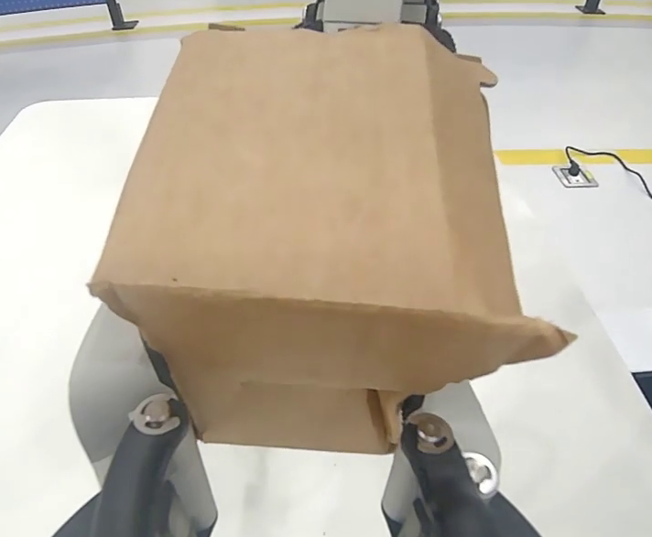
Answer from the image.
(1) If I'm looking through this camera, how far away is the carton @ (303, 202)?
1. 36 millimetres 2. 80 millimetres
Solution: 2. 80 millimetres
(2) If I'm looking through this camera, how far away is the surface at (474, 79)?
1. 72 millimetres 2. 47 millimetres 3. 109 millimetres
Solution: 3. 109 millimetres
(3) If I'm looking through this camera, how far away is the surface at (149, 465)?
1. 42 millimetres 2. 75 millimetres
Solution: 2. 75 millimetres
